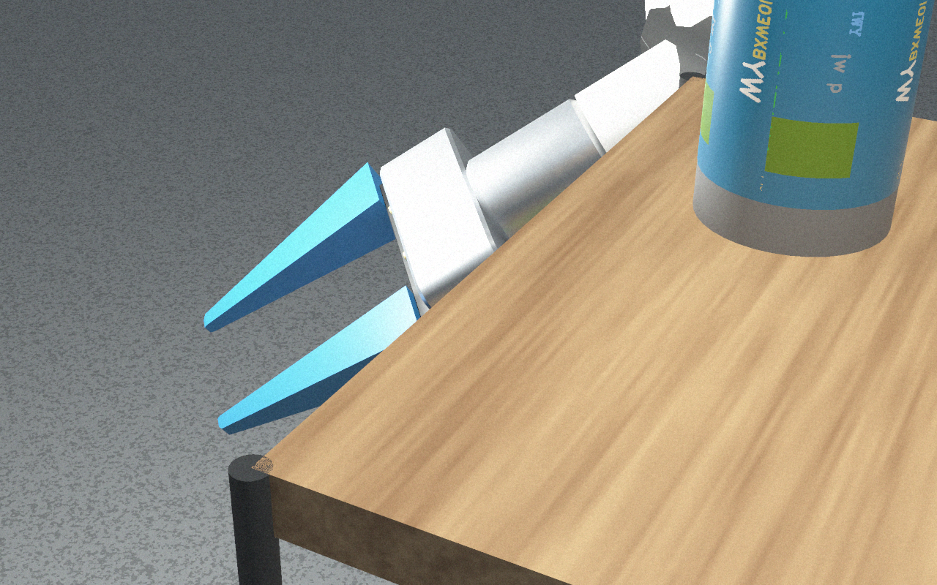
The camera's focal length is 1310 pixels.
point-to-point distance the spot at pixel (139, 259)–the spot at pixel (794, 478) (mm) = 1159
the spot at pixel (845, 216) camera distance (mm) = 370
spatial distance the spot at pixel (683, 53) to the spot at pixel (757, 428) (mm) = 311
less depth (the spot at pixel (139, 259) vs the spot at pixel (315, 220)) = spot at pixel (315, 220)
